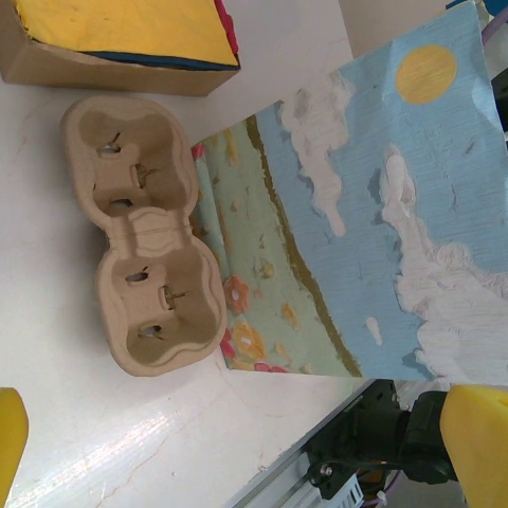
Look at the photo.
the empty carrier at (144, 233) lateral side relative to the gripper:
left
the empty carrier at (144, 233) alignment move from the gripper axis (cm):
left: 6.4, down: 4.9
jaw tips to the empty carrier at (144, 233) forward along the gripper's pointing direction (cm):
21.8
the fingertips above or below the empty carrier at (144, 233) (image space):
below
